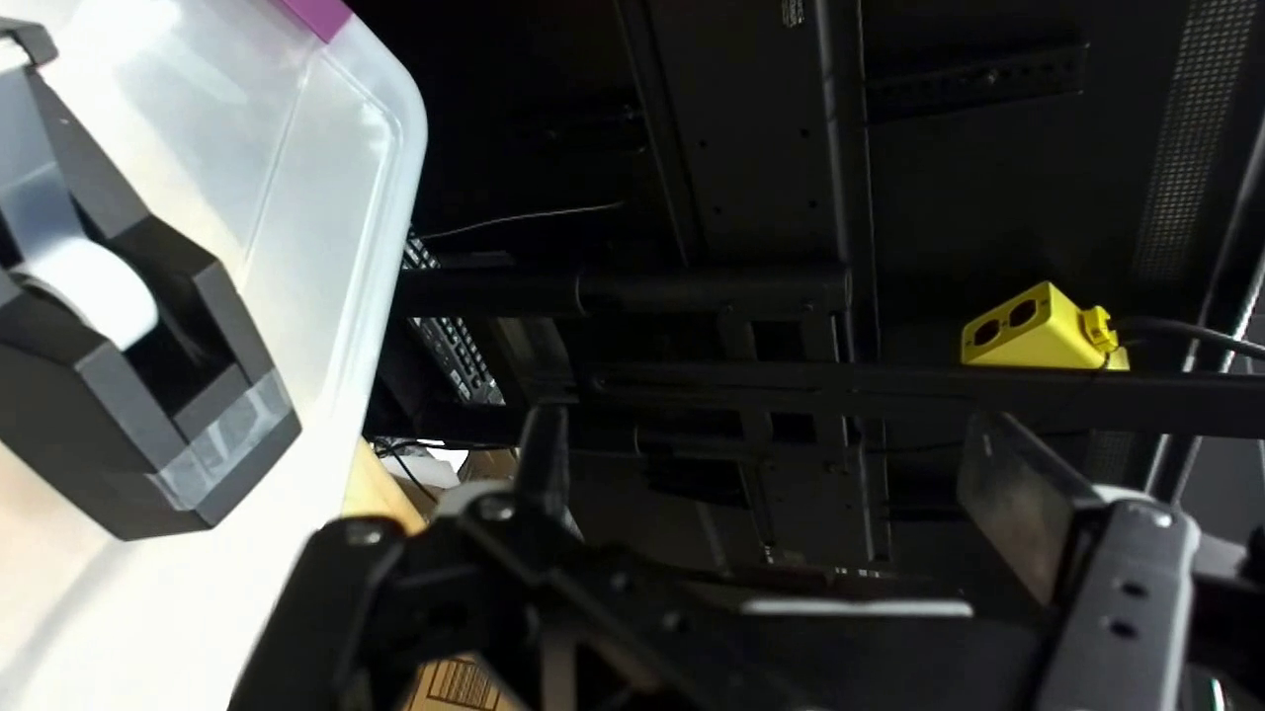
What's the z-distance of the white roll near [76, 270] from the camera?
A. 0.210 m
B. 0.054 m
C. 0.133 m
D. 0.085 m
A. 0.210 m
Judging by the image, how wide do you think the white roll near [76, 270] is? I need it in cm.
2.0 cm
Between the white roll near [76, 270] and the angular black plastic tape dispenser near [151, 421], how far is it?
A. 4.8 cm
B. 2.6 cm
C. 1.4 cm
A. 4.8 cm
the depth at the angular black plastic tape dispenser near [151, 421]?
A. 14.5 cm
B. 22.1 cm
B. 22.1 cm
